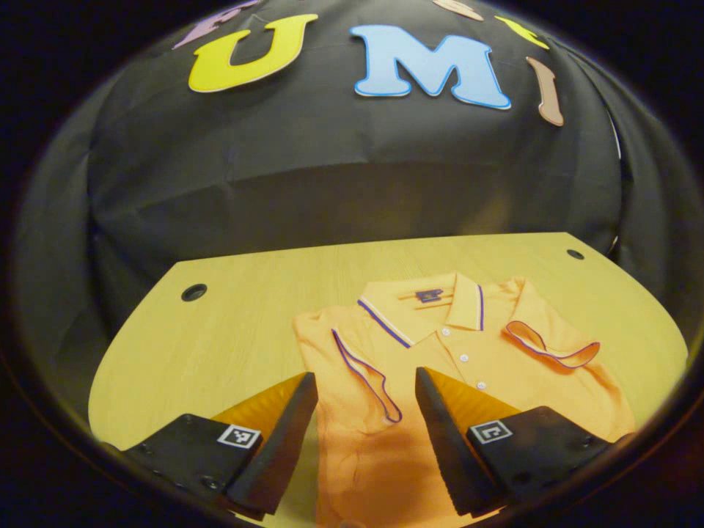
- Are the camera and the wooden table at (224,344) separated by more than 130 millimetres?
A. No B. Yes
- B. Yes
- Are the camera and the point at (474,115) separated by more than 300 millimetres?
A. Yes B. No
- A. Yes
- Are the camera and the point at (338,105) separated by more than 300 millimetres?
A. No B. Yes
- B. Yes
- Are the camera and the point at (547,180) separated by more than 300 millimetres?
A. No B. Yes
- B. Yes
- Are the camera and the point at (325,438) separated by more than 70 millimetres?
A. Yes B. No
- A. Yes
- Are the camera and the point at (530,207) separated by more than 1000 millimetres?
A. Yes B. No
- B. No
